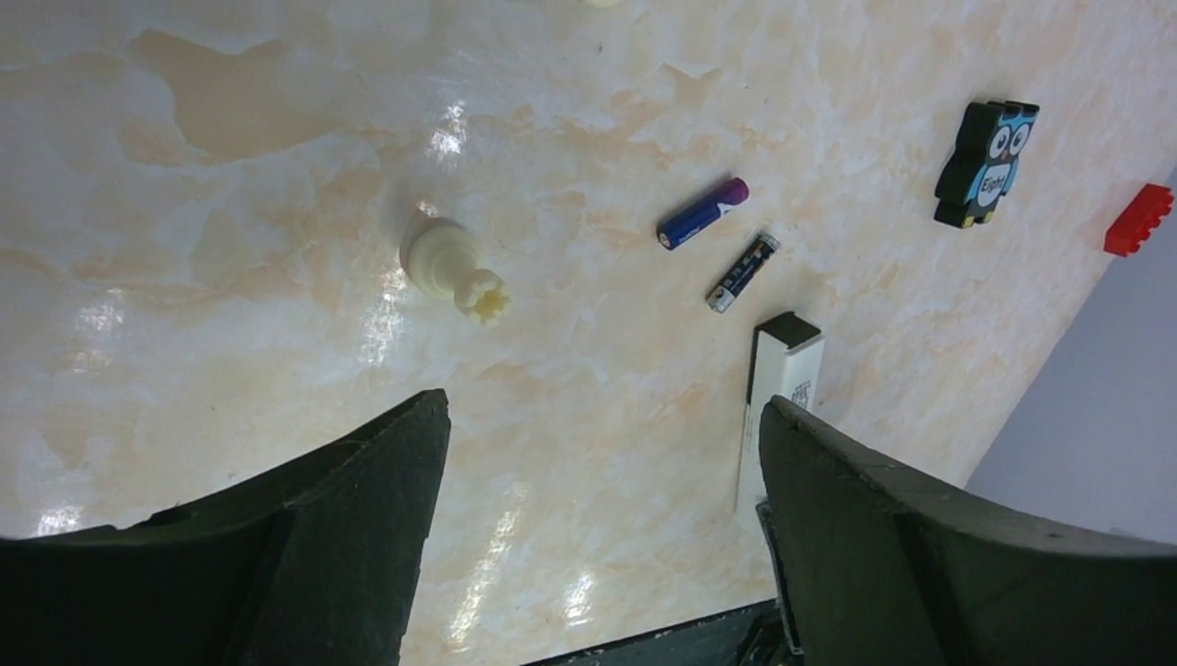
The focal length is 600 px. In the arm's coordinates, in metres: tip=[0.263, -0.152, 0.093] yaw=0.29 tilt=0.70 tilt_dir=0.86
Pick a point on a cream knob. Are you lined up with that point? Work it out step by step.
Cream knob: pixel (451, 264)
Where the gripper would land, going straight down: (463, 294)
Error right in the picture ~ -0.009 m
Error up in the picture ~ 0.018 m
Picture right, in the arm's axes = (cos(yaw), sin(yaw)) = (cos(0.29), sin(0.29)) = (0.958, 0.286)
Picture up, in the arm's axes = (-sin(yaw), cos(yaw)) = (-0.286, 0.958)
Move = error right * picture right + error up * picture up = -0.009 * (0.958, 0.286) + 0.018 * (-0.286, 0.958) = (-0.014, 0.015) m
Target = tip + move = (0.263, -0.152) + (-0.014, 0.015) = (0.249, -0.137) m
Length of the move = sqrt((-0.014)**2 + 0.015**2) = 0.021 m
Lined up (within 0.02 m)? 0.021 >= 0.02, so no
